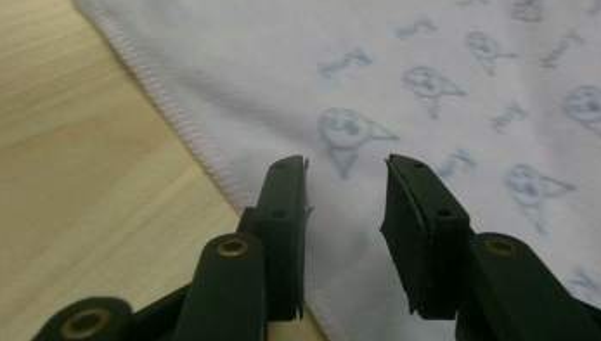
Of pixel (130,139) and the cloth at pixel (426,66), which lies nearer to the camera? Pixel (130,139)
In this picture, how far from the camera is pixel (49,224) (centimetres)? 11.0 cm
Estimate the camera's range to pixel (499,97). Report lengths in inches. 6.9 in
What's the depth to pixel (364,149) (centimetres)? 13.5 cm
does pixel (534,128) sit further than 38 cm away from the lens Nope
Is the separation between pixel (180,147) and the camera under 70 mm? Nope
